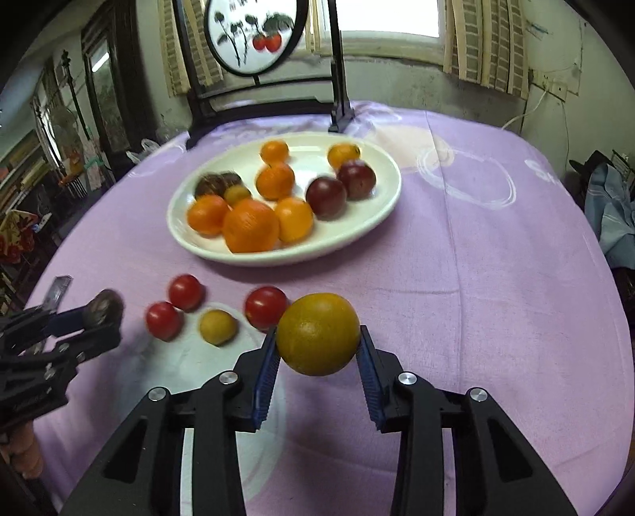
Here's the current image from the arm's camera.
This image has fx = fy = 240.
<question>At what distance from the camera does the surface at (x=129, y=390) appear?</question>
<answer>Around 14 centimeters</answer>
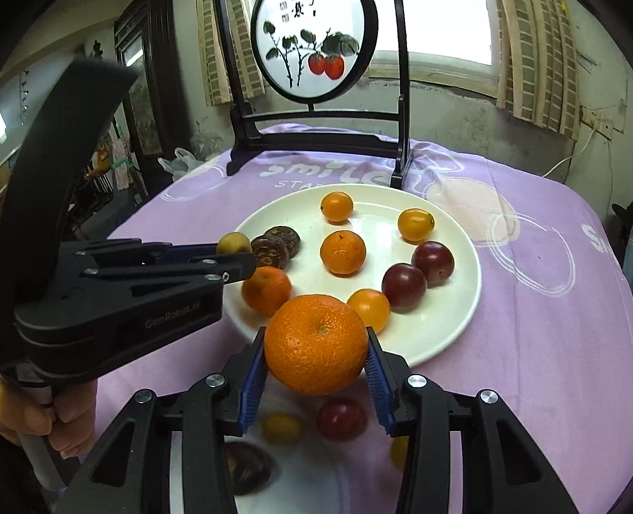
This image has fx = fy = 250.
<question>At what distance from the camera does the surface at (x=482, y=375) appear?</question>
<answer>Around 16 centimeters</answer>
